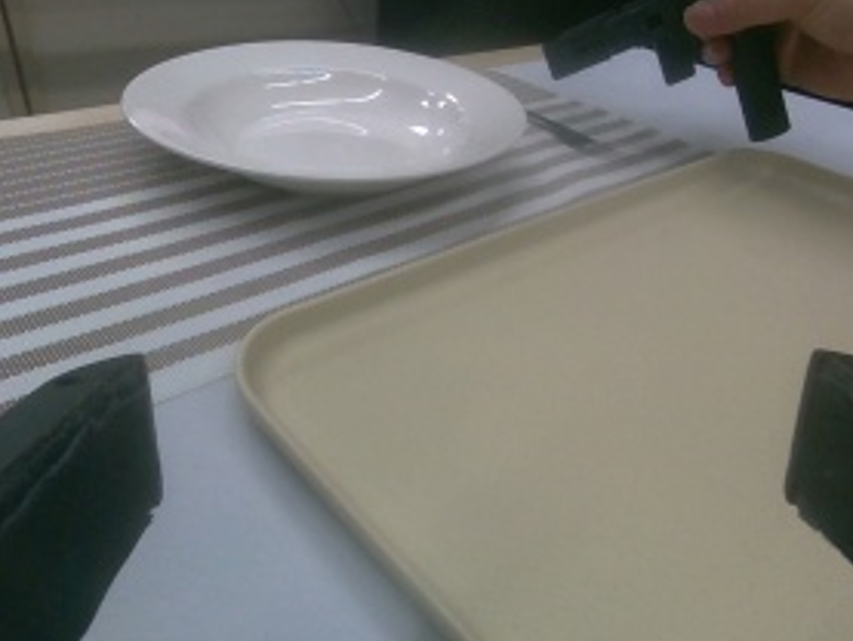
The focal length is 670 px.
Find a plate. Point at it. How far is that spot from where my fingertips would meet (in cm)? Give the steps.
Where the fingertips would meet: pixel (460, 380), depth ≈ 11.4 cm
Plate: pixel (318, 115), depth ≈ 41.4 cm
Ahead = object depth - fingertip depth = 41.4 - 11.4 = 30.0 cm
Right of the fingertips ≈ -6.2 cm
Down from the fingertips ≈ -14.4 cm
Distance = √(ahead² + right² + down²) = √(30.0² + (-6.2)² + (-14.4)²) = 33.8 cm
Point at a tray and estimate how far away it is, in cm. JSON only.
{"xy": [528, 399], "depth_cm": 22.8}
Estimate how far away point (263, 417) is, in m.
0.196
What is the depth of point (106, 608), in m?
0.160
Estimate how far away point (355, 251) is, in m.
0.301
